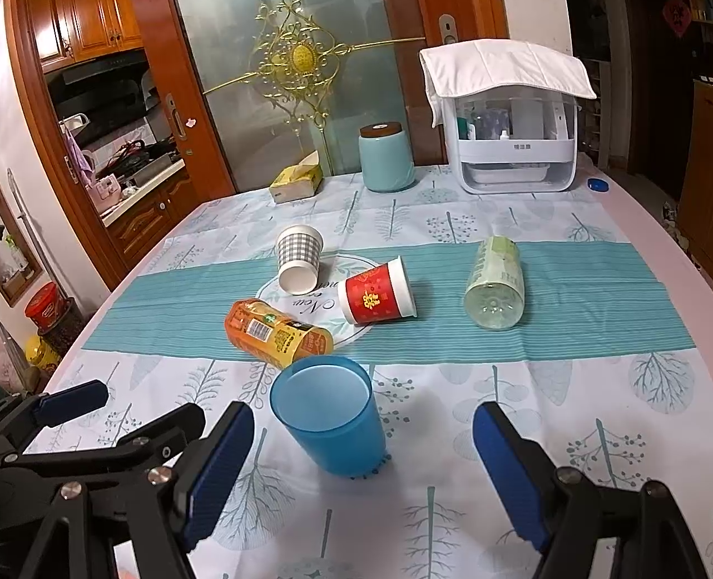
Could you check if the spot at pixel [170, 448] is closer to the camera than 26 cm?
yes
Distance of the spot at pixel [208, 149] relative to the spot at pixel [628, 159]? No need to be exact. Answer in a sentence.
The estimated distance from the spot at pixel [208, 149] to the spot at pixel [628, 159] is 334 cm.
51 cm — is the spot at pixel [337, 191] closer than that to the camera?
no
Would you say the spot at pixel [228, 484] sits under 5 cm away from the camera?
no
